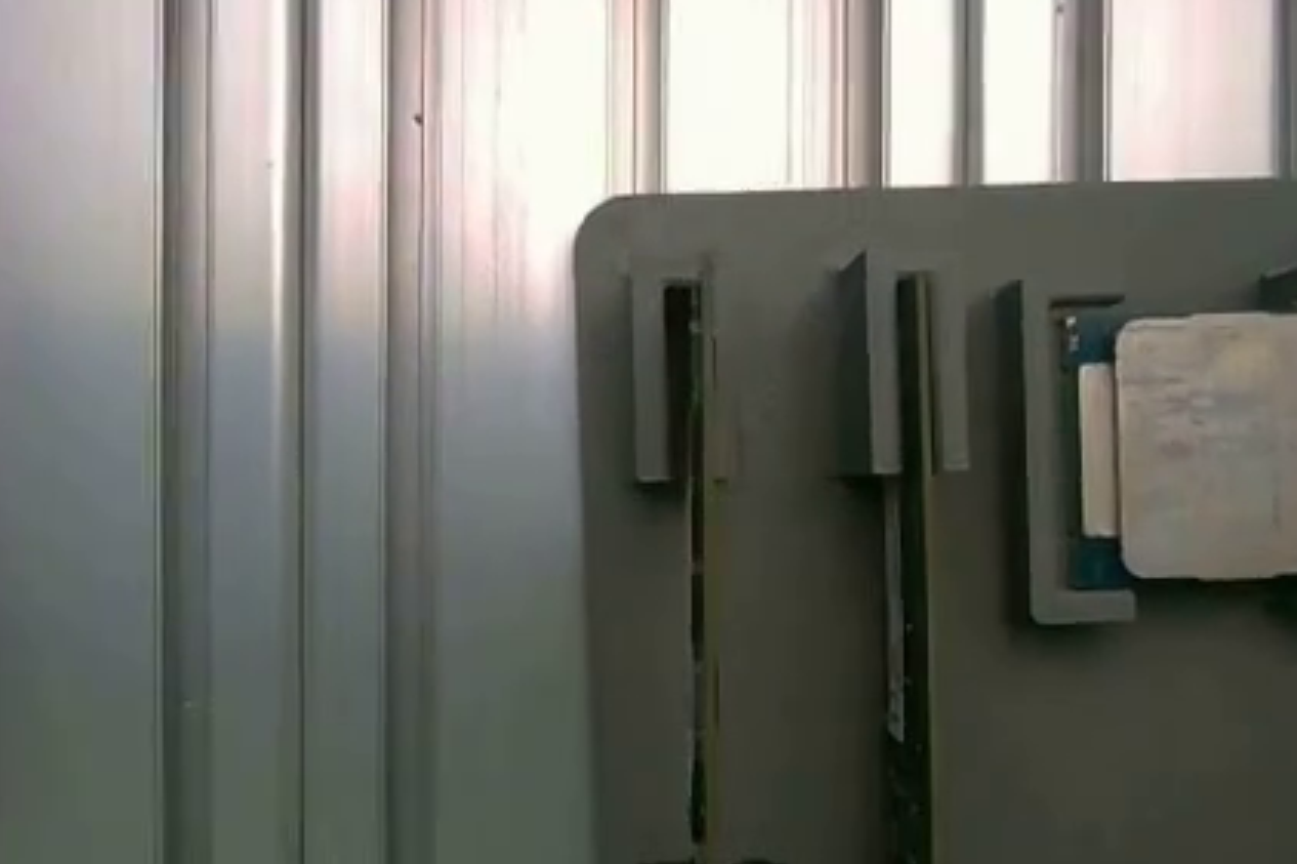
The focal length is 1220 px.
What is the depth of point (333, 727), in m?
0.214
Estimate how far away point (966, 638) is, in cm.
20.9
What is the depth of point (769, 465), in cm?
20.9
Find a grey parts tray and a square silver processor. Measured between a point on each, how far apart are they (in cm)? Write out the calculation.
Grey parts tray: pixel (1203, 791), depth ≈ 21.0 cm
Square silver processor: pixel (1243, 407), depth ≈ 19.6 cm
Offset across the image ≈ 6.6 cm
Depth offset = 21.0 - 19.6 = 1.4 cm
Distance = sqrt(offset across the image^2 + depth offset^2) = sqrt(6.6^2 + 1.4^2) = 6.7 cm
